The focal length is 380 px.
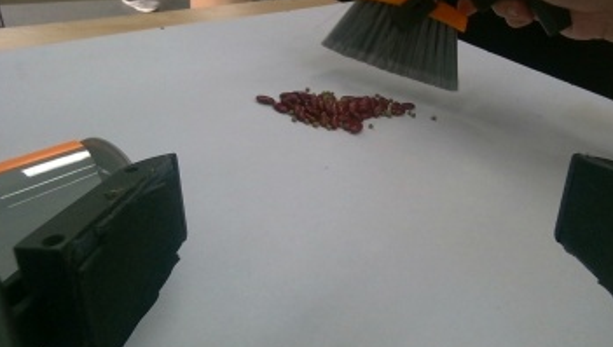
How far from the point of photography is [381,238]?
9.10 inches

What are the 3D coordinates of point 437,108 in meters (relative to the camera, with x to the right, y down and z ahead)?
(0.135, -0.067, 0.380)

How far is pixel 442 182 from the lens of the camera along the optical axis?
0.933 feet

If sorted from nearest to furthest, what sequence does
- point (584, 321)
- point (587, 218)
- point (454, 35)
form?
1. point (587, 218)
2. point (584, 321)
3. point (454, 35)

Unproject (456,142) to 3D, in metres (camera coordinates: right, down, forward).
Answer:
(0.136, -0.029, 0.334)

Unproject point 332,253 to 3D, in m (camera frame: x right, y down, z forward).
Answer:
(0.015, 0.046, 0.217)

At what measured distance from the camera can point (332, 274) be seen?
206mm

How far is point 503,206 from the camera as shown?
0.895 ft

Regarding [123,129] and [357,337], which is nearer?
[357,337]

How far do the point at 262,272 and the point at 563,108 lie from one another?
0.430 m

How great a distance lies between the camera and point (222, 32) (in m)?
0.453

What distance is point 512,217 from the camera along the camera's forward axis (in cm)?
26.5

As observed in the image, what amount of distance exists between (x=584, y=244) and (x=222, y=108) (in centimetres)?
28.0

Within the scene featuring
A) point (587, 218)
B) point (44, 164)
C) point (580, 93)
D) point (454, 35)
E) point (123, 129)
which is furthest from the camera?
point (580, 93)

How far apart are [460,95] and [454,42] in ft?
0.278

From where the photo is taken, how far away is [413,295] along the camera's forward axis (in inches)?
7.98

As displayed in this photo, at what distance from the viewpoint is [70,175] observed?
230 millimetres

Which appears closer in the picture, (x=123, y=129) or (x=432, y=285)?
(x=432, y=285)

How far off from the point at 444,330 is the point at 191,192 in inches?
6.42

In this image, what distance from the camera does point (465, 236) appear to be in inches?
9.59

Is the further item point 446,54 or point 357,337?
point 446,54

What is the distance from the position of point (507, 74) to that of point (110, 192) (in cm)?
55.2

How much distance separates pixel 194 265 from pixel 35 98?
0.658ft
